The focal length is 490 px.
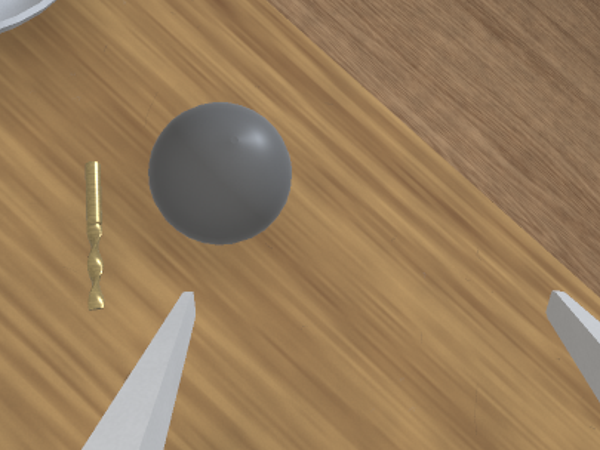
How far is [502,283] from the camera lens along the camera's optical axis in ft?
0.837

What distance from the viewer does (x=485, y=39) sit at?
5.125 feet

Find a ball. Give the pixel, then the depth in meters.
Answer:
(220,173), 0.168 meters

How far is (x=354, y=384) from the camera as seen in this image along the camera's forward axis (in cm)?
21.4

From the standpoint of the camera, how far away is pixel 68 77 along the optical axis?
22.0 cm

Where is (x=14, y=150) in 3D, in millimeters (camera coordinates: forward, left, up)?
(202, 121, 32)

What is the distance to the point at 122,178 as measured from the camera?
213 mm

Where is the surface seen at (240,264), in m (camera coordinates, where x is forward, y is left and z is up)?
(0.216, 0.026, -0.017)

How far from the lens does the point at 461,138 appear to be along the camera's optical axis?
54.60 inches

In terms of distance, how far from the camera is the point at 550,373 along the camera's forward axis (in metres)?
0.246

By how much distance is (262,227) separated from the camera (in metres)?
0.190
